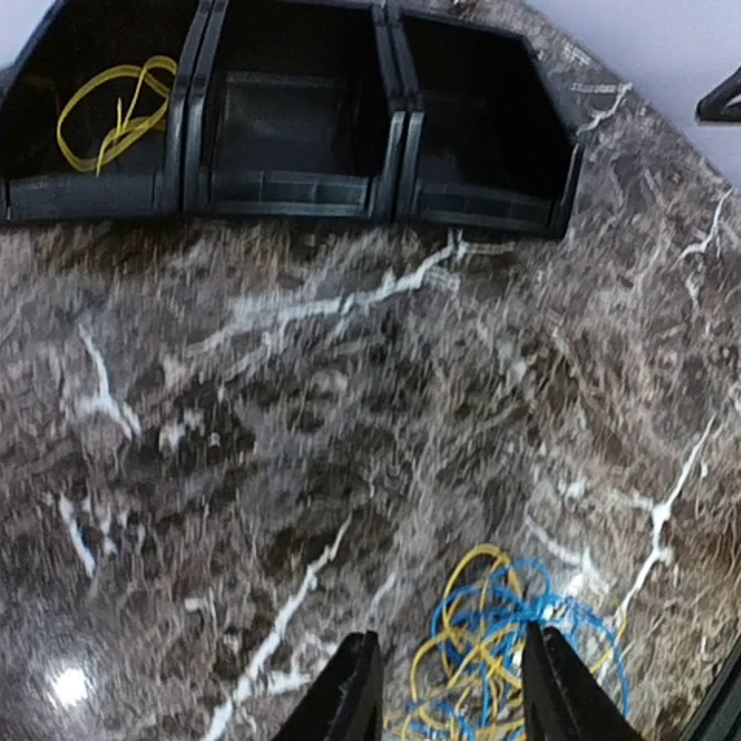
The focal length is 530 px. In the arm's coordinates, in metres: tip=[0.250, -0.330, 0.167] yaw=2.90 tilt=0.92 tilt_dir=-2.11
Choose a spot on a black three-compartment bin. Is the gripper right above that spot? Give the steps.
Black three-compartment bin: at (318, 108)
Going straight down, the gripper lands at: (331, 624)
Error right in the image: about -0.041 m
Error up in the image: about 0.341 m
Image right, in the arm's axes = (cos(yaw), sin(yaw)) = (cos(2.90), sin(2.90)) = (-0.971, 0.239)
Image up, in the arm's axes = (-sin(yaw), cos(yaw)) = (-0.239, -0.971)
Move = error right * image right + error up * image up = -0.041 * (-0.971, 0.239) + 0.341 * (-0.239, -0.971) = (-0.042, -0.341) m
Goal = tip + move = (0.250, -0.330) + (-0.042, -0.341) = (0.208, -0.671) m
Length of the move = sqrt((-0.042)^2 + (-0.341)^2) = 0.344 m
Lined up (within 0.02 m)? 0.344 >= 0.02, so no
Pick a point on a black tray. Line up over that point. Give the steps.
Black tray: at (493, 150)
Going straight down, the gripper lands at: (331, 624)
Error right in the image: about 0.100 m
Error up in the image: about 0.340 m
Image right, in the arm's axes = (cos(yaw), sin(yaw)) = (cos(2.90), sin(2.90)) = (-0.971, 0.239)
Image up, in the arm's axes = (-sin(yaw), cos(yaw)) = (-0.239, -0.971)
Move = error right * image right + error up * image up = 0.100 * (-0.971, 0.239) + 0.340 * (-0.239, -0.971) = (-0.178, -0.306) m
Goal = tip + move = (0.250, -0.330) + (-0.178, -0.306) = (0.072, -0.636) m
Length of the move = sqrt((-0.178)^2 + (-0.306)^2) = 0.354 m
Lined up already (within 0.02 m)? 0.354 >= 0.02, so no
